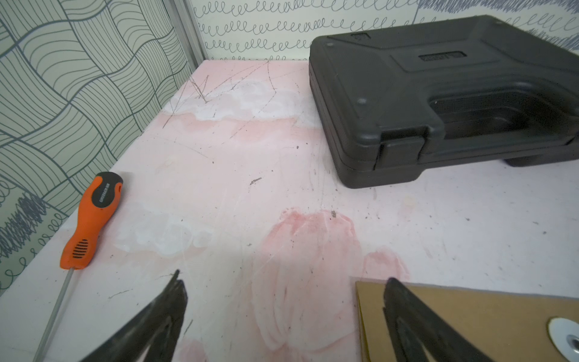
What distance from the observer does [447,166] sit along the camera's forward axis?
0.193 m

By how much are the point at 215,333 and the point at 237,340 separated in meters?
0.016

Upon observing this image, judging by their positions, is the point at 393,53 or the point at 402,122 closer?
the point at 402,122

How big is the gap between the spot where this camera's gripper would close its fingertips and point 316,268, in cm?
6.1

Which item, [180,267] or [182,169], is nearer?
[180,267]

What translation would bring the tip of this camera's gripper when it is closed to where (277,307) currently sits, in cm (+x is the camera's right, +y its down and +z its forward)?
(-0.5, 3.3, 4.3)

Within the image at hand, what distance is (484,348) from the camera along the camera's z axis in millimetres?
117

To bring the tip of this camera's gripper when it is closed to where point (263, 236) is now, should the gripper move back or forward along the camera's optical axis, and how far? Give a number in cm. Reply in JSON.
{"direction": "forward", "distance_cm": 7.5}

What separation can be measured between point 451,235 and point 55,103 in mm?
407

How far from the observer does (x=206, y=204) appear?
0.635ft

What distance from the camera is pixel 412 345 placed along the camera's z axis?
3.18 inches

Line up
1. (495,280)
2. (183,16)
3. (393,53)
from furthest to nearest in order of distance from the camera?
(183,16) → (393,53) → (495,280)

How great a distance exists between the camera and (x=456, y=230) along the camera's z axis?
0.518 feet

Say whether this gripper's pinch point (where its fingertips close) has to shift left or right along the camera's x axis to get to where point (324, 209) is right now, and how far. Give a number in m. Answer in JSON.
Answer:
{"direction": "right", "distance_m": 0.034}

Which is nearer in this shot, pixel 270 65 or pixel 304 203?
pixel 304 203

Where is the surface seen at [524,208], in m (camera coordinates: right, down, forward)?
(0.192, 0.025, 0.163)

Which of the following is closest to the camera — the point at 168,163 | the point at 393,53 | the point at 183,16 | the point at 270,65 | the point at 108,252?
the point at 108,252

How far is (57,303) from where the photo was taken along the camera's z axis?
151mm

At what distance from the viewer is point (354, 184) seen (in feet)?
0.591

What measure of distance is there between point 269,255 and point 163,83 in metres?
0.370

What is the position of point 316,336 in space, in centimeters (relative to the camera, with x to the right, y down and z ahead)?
(1.9, 9.4, 12.7)

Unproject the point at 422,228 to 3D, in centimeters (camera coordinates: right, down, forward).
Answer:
(10.8, 3.9, 16.1)

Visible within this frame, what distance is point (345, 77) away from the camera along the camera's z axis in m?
0.184

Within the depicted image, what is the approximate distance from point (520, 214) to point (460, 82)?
0.358 feet

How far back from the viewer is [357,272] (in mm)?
147

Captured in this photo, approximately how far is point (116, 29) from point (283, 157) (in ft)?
0.982

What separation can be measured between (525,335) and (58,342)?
0.295 m
